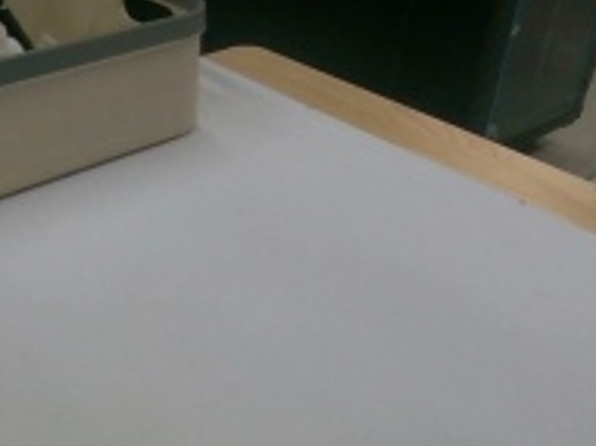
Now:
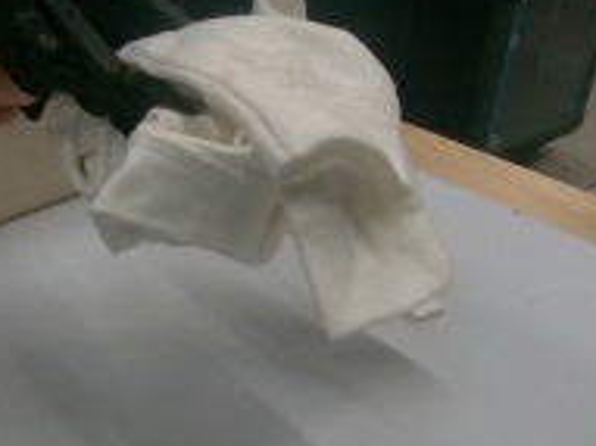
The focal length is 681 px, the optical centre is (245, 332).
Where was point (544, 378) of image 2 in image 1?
[551, 373]
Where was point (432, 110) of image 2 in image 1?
[433, 96]
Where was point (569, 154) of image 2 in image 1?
[566, 146]
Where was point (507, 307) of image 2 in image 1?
[513, 299]
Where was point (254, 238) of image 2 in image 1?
moved
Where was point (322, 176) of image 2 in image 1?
moved
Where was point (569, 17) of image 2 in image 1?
[572, 6]
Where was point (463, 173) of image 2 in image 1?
[468, 160]
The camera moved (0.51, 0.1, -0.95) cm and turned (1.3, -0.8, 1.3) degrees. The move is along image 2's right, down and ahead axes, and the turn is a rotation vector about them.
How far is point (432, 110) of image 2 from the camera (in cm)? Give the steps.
Match in image 1: (433, 96)
Lens distortion: small
Without the rotation = (433, 96) rotated by (-1.3, 0.8, -1.3) degrees = (437, 108)
Disparity in x = 437 − 432 = 5 px, too small to triangulate
Depth ≈ 168.2 cm
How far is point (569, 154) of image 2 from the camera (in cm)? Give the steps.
Match in image 1: (566, 146)
Lens distortion: small
Without the rotation = (566, 146) rotated by (-1.3, 0.8, -1.3) degrees = (572, 154)
Disparity in x = 572 − 569 = 3 px, too small to triangulate
Depth ≈ 207.3 cm
